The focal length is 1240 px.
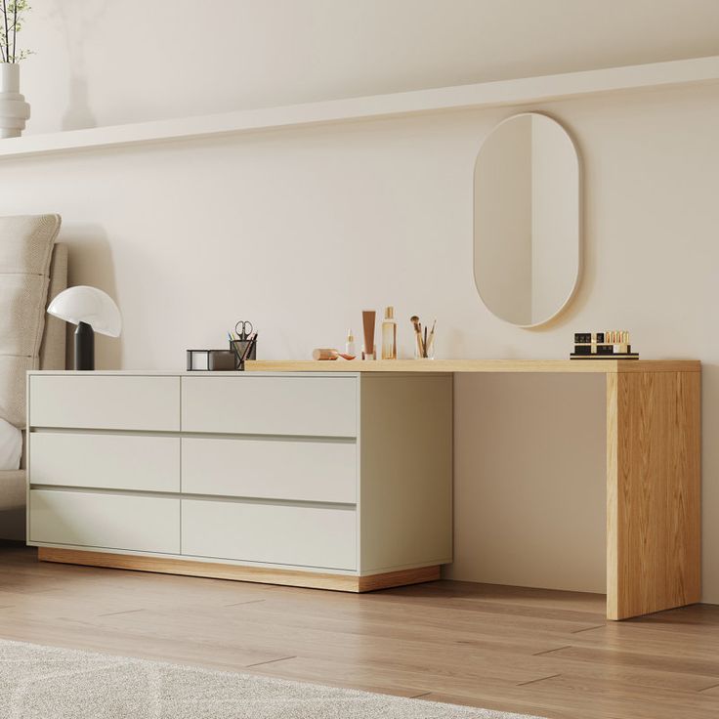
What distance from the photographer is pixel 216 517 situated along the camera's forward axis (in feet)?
13.7

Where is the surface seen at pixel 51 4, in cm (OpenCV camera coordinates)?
(-133, -154, 536)

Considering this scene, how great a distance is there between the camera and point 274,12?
4.73 meters

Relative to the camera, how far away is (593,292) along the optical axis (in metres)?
4.02

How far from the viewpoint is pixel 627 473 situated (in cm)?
350

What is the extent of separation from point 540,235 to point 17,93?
2468 mm

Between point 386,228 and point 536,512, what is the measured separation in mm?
1134

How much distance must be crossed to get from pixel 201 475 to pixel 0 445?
1.00m

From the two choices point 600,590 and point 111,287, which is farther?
point 111,287

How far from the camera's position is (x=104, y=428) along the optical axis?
445 cm

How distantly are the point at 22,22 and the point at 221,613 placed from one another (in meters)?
3.09

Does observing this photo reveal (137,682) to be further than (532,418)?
No

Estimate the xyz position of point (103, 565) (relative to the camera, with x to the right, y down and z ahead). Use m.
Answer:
(-0.93, 0.74, 4.48)

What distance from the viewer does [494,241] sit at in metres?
4.19

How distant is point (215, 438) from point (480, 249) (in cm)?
110

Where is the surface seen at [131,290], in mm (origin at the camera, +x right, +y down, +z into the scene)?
(-928, -280, 5043)

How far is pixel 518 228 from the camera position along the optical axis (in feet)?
13.6

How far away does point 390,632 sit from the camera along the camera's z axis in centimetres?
331

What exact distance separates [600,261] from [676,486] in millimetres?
780

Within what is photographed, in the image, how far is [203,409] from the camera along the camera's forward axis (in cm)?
422

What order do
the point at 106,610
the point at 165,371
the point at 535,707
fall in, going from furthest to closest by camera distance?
the point at 165,371 > the point at 106,610 > the point at 535,707

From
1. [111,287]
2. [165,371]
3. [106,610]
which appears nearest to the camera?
[106,610]

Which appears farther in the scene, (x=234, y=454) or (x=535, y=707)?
(x=234, y=454)
